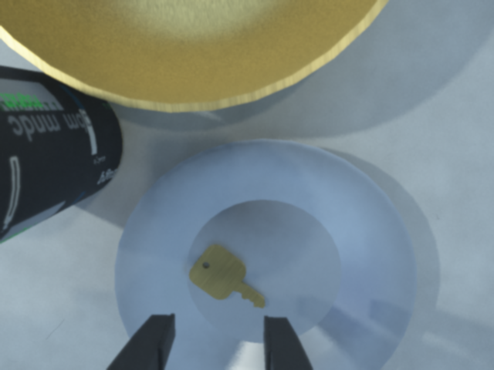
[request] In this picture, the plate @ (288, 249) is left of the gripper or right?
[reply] Right.
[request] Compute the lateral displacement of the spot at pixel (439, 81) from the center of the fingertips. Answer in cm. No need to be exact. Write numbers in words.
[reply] Right eleven centimetres.
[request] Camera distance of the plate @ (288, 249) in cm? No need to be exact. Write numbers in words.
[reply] Twenty centimetres.
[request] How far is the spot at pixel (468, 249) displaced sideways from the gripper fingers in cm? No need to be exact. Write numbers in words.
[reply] Right thirteen centimetres.
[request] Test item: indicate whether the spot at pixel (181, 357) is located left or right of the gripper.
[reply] Left.
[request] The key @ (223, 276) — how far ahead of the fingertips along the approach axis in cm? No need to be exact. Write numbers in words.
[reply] Six centimetres.
